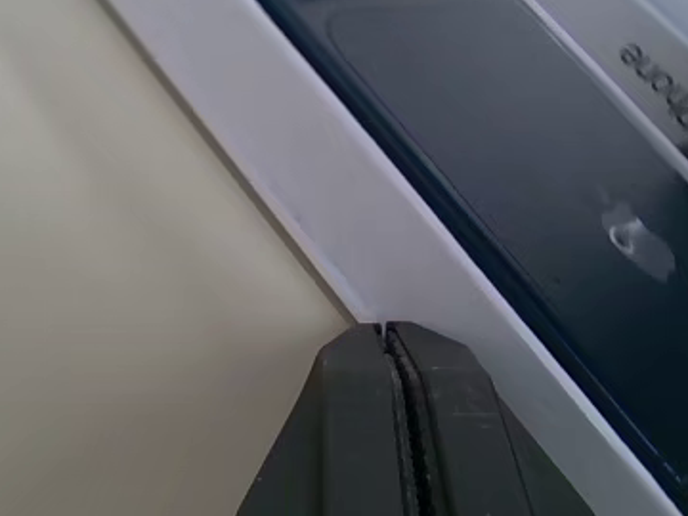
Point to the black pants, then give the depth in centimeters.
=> I can't spot any black pants.
I want to know how far the white box near (x=237, y=67) is from the camera. Use centimeters.
=> 10.5 cm
how far away is the point at (x=314, y=249) from the point at (x=601, y=230)
Use centimeters.
=> 4.4 cm
